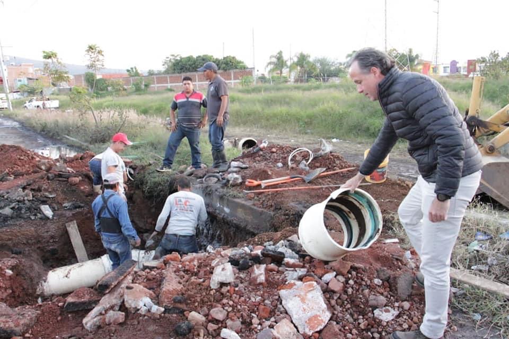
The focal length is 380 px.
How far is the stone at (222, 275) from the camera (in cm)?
296.1
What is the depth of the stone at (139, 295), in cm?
285.7
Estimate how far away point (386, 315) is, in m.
2.73
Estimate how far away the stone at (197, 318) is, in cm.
261.5
